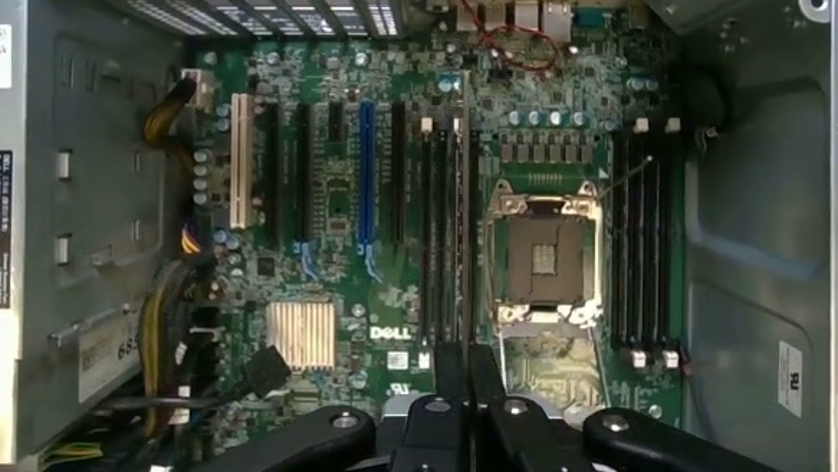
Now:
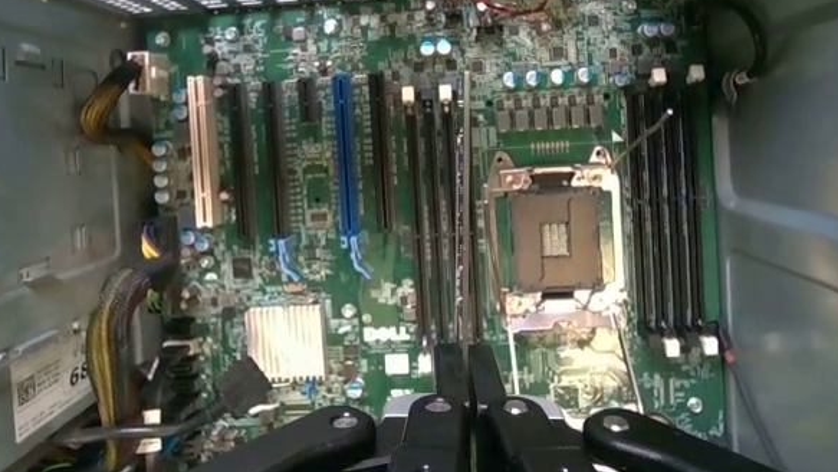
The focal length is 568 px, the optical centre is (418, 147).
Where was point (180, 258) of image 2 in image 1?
[214, 254]
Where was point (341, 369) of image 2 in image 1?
[348, 362]
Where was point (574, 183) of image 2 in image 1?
[563, 211]
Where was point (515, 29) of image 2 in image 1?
[522, 74]
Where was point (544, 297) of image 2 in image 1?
[531, 309]
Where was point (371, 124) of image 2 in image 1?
[391, 147]
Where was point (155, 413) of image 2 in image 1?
[187, 389]
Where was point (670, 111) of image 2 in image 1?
[650, 157]
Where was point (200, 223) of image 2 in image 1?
[233, 224]
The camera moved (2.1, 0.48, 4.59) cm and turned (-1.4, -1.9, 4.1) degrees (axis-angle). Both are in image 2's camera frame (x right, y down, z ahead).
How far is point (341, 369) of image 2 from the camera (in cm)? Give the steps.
Match in image 1: (348, 362)
Lens distortion: small
Corrected for the turn = (348, 362) rotated by (1.4, 1.9, -4.1) degrees = (382, 349)
Disparity in x = 382 − 341 = 41 px
Pixels from centre = 382 − 418 = -36 px
Depth = (focal length × move right − pixels from centre × move ahead) ÷ disparity = (568 × 2.1 − (-36) × 4.59) ÷ 41 = (1192.8 − (-165.24)) ÷ 41 = 1358.04 ÷ 41 = 33.1 cm
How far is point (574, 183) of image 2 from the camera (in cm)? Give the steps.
Match in image 1: (563, 211)
Lens distortion: small
Corrected for the turn = (563, 211) rotated by (1.4, 1.9, -4.1) degrees = (587, 186)
Disparity in x = 587 − 574 = 13 px
Pixels from centre = 587 − 418 = 169 px
Depth = (focal length × move right − pixels from centre × move ahead) ÷ disparity = (568 × 2.1 − 169 × 4.59) ÷ 13 = (1192.8 − 775.71) ÷ 13 = 417.09 ÷ 13 = 32.1 cm
